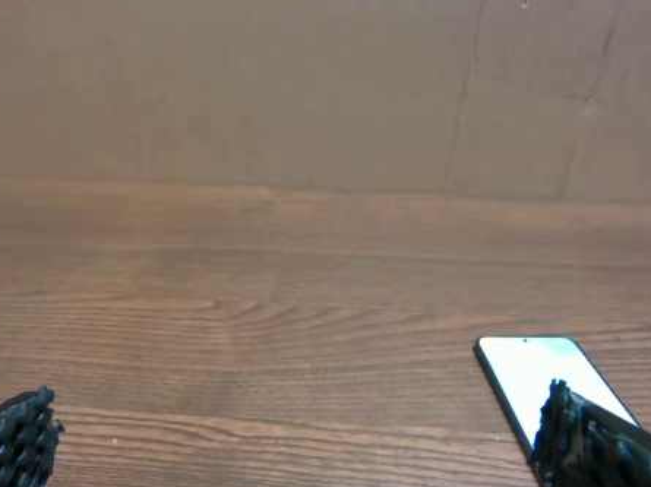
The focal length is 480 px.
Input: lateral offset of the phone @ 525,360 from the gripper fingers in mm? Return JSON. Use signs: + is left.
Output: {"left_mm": -174}
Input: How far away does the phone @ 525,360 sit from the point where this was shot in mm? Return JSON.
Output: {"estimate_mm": 337}
